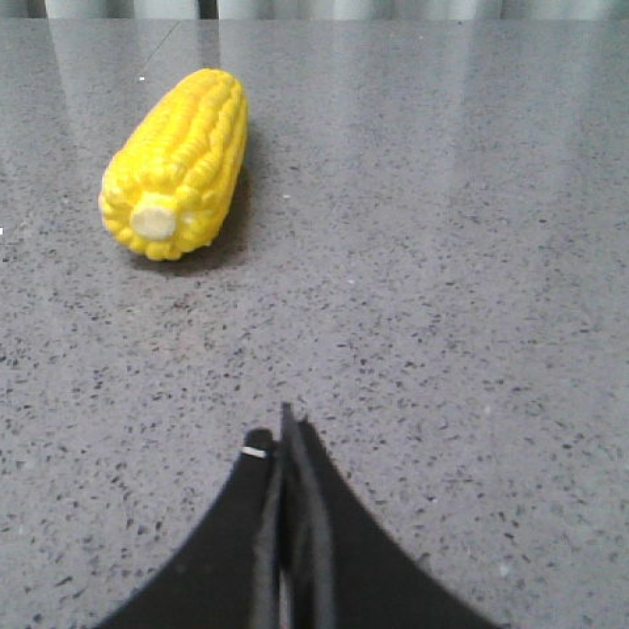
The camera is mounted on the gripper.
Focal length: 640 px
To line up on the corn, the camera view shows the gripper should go up.
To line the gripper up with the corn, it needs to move 38 millimetres to the left.
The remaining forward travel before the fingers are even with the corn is 144 millimetres.
